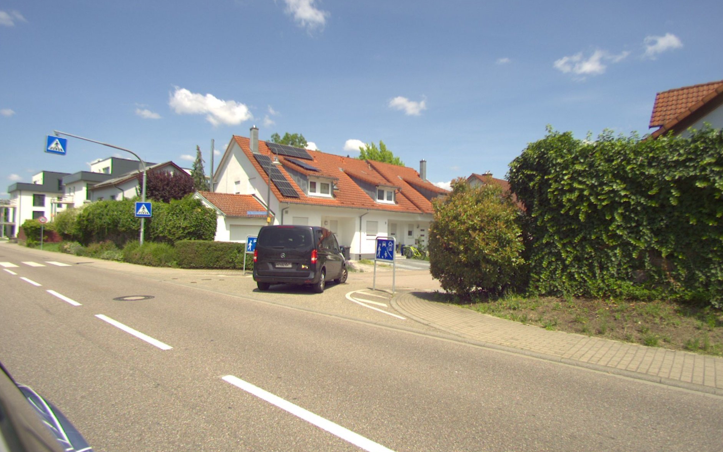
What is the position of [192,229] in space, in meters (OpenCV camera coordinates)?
(-7.84, 0.17, 17.78)

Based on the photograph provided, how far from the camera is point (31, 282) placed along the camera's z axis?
1153 centimetres

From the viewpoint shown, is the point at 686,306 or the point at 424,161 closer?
the point at 686,306

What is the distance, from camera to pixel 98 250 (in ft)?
79.2

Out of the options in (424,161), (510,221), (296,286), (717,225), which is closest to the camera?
(717,225)

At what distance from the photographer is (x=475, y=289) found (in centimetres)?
929

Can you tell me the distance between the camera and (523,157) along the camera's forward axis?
8.24 metres

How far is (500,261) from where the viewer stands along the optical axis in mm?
9246

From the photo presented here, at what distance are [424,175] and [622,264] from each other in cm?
3030

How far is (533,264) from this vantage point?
8.48 m

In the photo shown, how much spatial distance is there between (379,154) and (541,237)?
48939mm

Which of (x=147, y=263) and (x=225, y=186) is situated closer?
(x=147, y=263)

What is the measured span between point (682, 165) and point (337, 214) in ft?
65.9

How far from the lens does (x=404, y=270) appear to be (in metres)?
22.6

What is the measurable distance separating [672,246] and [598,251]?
43.2 inches

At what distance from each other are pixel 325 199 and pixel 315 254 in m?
14.4

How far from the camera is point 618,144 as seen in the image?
23.2 feet

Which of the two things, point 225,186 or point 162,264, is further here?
point 225,186

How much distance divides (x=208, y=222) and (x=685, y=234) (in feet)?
56.7

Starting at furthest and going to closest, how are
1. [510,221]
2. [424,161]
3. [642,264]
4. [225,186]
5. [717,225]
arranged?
[424,161], [225,186], [510,221], [642,264], [717,225]

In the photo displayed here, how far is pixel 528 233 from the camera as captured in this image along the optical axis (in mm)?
8648

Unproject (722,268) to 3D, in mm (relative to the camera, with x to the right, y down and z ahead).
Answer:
(5708, 657, 6149)

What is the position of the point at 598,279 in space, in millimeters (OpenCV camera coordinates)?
(4439, 986, 7260)
